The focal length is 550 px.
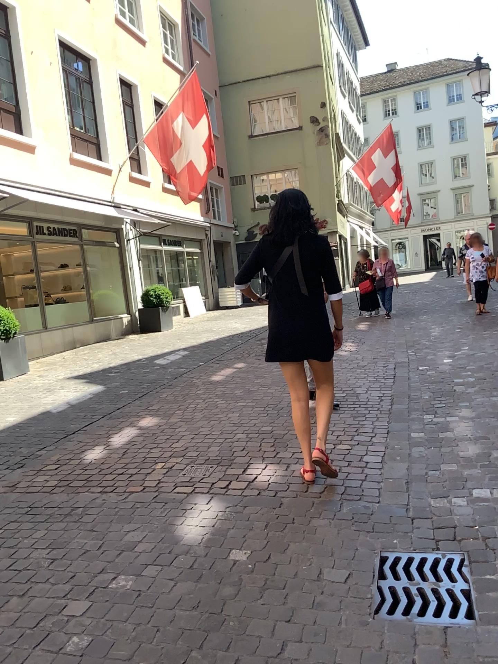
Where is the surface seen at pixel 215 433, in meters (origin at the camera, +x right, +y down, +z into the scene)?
(-0.28, 0.84, 4.49)

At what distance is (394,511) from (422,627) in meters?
0.92

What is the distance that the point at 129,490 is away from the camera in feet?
11.2

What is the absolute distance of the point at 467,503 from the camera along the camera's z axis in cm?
286

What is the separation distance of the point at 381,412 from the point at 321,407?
1524 millimetres

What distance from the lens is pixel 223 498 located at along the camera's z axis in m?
3.18

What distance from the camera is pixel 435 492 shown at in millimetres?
3037

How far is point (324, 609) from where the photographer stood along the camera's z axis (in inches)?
83.0

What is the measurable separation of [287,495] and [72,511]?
4.06 ft

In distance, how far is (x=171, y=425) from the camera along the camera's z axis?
15.9 feet

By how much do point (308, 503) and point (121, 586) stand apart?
3.67 ft

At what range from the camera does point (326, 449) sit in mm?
3895

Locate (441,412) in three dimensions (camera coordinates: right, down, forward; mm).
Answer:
(1526, 658, 4430)

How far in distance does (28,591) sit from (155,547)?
578 millimetres

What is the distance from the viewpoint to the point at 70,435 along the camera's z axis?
488 cm

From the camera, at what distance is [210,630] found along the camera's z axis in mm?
2021

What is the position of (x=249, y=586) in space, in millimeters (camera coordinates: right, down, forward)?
(-4, 1059, 2291)
